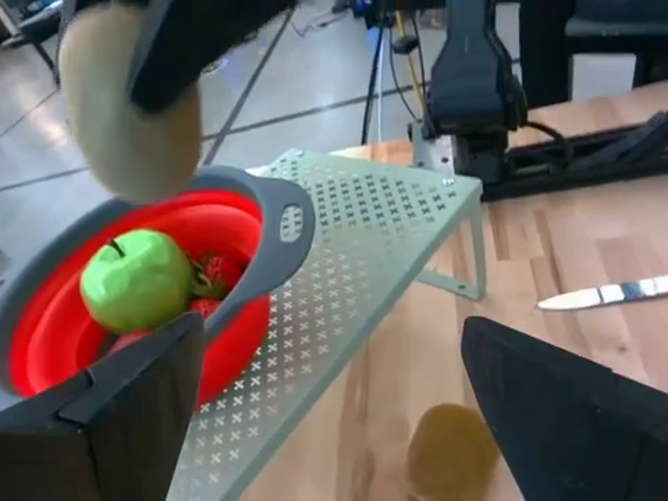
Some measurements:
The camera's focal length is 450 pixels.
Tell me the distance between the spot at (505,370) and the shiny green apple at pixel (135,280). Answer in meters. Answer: About 0.245 m
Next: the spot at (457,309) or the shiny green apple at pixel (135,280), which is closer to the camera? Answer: The shiny green apple at pixel (135,280)
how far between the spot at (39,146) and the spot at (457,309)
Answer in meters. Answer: About 4.415 m
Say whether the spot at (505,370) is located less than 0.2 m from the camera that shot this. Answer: Yes
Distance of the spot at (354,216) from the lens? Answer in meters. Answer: About 0.363 m
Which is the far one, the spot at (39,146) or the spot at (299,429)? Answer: The spot at (39,146)
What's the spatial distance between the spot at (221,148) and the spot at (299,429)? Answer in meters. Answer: About 2.601 m
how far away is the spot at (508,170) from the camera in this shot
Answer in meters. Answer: About 0.526 m
